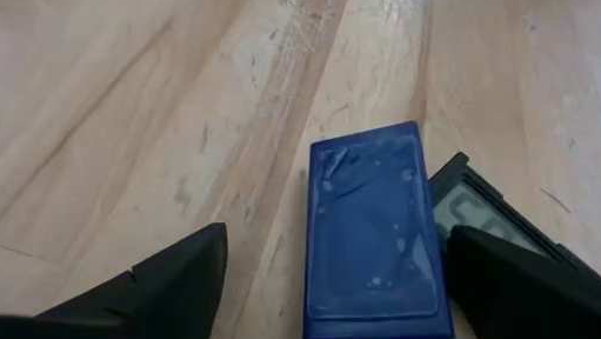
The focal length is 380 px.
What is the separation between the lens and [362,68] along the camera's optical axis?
0.562 ft

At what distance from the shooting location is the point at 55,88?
0.133 m

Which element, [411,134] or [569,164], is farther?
[569,164]

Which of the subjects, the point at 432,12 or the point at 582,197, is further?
the point at 432,12

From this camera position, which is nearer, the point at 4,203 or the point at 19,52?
the point at 4,203

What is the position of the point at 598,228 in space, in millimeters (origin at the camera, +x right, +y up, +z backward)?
(114, -23, -145)

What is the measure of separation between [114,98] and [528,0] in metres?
0.252

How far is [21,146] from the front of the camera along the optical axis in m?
0.118

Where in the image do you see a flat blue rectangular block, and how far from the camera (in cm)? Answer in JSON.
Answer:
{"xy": [373, 236], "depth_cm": 9.7}

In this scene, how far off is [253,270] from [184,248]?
0.030 metres

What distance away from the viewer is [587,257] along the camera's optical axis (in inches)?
5.40

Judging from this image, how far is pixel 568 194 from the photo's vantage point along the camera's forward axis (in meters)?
0.152

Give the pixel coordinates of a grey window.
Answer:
(473, 208)

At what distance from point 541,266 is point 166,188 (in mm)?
101

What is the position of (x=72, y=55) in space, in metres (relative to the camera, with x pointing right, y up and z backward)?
(-0.087, 0.043, -0.143)

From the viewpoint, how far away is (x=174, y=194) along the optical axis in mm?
119

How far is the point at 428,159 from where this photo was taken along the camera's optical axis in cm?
14.8

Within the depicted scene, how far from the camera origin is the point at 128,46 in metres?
0.151
